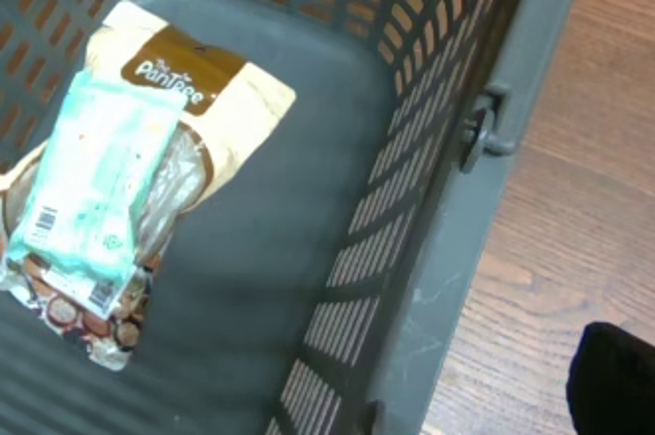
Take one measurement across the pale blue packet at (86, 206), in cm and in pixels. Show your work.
Actual size ≈ 12.8 cm
Opposite edges: (66, 274), (124, 83)
Size in the image = √((124 − 66)² + (274 − 83)²) = 200 px
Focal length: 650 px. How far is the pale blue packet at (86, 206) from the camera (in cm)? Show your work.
Depth = focal length × actual size ÷ size in the image = 650 × 12.8 ÷ 200 = 41.6 cm
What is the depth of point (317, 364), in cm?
32.0
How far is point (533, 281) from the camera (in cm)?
44.4
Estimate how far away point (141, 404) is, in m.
0.415
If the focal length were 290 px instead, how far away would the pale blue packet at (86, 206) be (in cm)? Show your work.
Depth = focal length × actual size ÷ size in the image = 290 × 12.8 ÷ 200 = 18.6 cm
